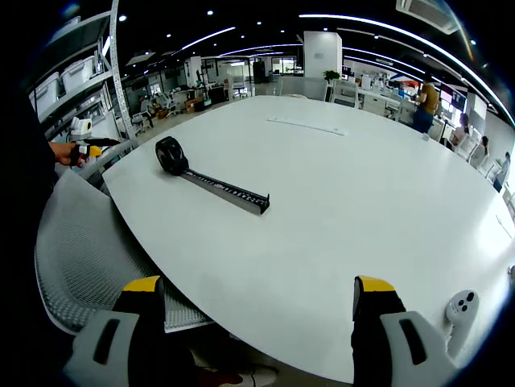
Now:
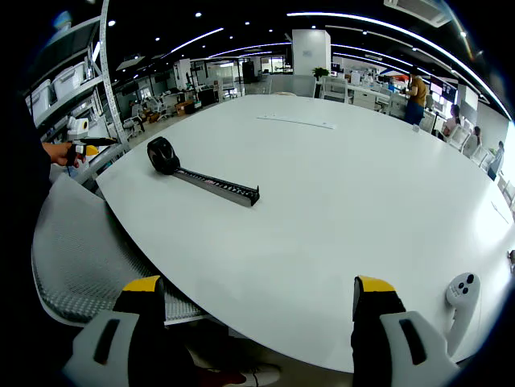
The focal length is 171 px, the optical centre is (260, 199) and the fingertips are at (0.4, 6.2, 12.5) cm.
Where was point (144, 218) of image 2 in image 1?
[150, 219]
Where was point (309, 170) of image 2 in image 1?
[318, 178]
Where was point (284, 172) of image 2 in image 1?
[294, 179]
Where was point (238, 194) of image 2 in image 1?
[248, 201]
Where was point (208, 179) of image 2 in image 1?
[217, 183]
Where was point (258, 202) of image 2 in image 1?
[267, 210]
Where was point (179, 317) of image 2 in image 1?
[184, 323]
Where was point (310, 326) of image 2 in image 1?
[309, 332]
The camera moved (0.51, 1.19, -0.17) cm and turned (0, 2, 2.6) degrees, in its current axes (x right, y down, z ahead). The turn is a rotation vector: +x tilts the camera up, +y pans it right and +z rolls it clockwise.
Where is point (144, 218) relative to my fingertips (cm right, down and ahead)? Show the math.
In image 1: (150, 219)
Lens distortion: too large to triangulate
Depth ~ 27.0 cm
Right of the camera ~ -22.1 cm
Down from the camera ~ 3.5 cm
From the fingertips = (right, down, depth) - fingertips = (-22.1, 3.5, 27.0) - (0.4, 6.2, 12.5) = (-22.5, -2.7, 14.5) cm
Between the fingers? no
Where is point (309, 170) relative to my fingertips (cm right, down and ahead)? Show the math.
In image 1: (318, 178)
Lens distortion: small
Without the rotation = (318, 178) rotated by (0, -2, -2.6) degrees = (310, 176)
Parallax in y = 176 - 170 = 6 px, too small to triangulate
Depth ~ 33.3 cm
Right of the camera ~ 10.0 cm
Down from the camera ~ -5.9 cm
From the fingertips = (right, down, depth) - fingertips = (10.0, -5.9, 33.3) - (0.4, 6.2, 12.5) = (9.6, -12.1, 20.8) cm
Between the fingers? no
